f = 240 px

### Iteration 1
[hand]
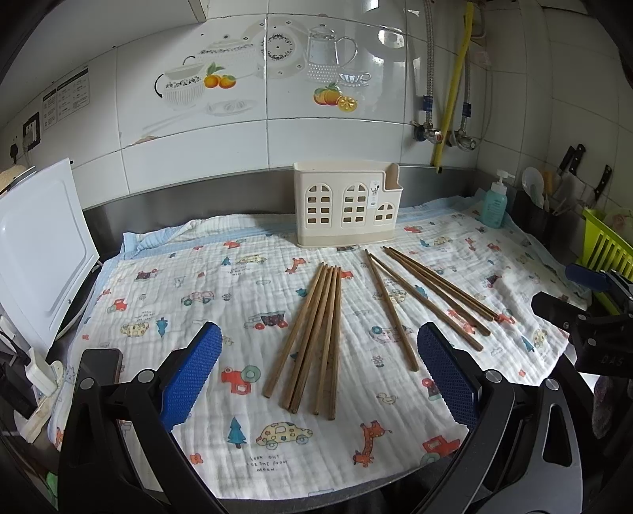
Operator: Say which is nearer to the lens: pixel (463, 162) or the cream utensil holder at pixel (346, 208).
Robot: The cream utensil holder at pixel (346, 208)
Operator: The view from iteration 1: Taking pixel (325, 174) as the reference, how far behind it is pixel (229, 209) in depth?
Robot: Around 122 mm
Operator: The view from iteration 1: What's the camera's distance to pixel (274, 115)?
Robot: Around 437 mm

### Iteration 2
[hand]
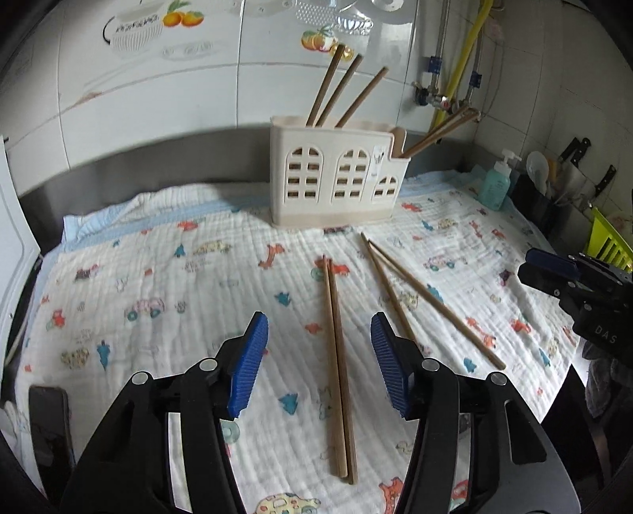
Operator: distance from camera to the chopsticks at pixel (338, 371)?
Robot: Around 194 mm

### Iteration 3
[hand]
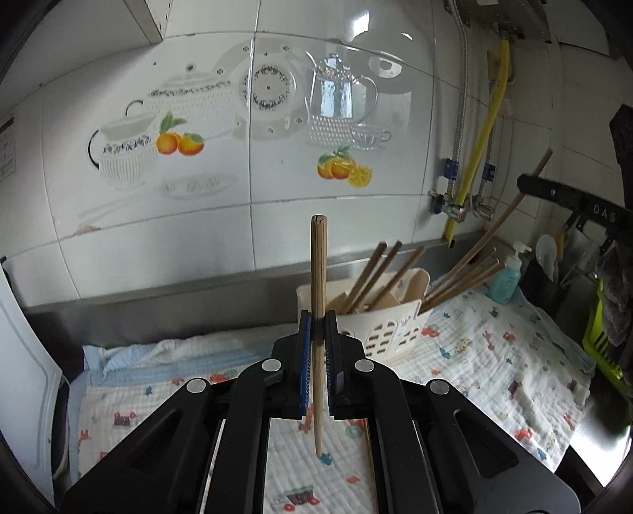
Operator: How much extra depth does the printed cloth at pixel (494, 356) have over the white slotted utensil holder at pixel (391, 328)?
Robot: Around 54 mm
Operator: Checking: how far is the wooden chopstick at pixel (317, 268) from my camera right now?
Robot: Around 111 mm

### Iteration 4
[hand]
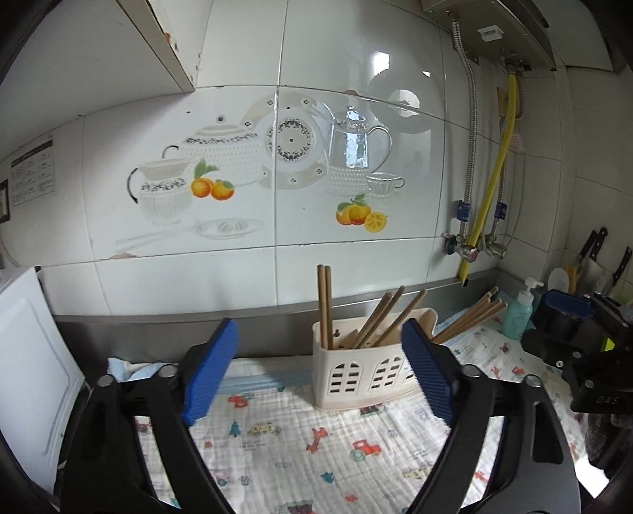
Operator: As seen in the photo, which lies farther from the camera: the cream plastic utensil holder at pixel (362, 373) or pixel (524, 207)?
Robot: Pixel (524, 207)
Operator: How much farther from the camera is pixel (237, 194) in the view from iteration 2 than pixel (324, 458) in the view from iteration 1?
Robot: 216 mm
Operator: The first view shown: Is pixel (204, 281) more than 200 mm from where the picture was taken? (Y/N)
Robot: Y
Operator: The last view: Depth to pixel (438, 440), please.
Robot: Around 257 mm
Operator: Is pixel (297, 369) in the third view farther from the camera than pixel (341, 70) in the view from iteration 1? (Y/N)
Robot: N
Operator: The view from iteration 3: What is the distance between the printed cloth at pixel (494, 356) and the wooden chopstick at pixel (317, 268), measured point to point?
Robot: Around 459 mm
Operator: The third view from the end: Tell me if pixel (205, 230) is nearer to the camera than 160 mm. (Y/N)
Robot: N
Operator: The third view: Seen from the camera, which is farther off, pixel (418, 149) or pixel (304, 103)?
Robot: Pixel (418, 149)
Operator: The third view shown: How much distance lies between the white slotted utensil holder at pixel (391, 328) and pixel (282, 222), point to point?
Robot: Around 220 mm
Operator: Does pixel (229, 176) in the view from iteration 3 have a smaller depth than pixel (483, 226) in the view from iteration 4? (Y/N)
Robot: Y
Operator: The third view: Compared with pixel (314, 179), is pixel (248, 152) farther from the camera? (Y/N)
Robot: N
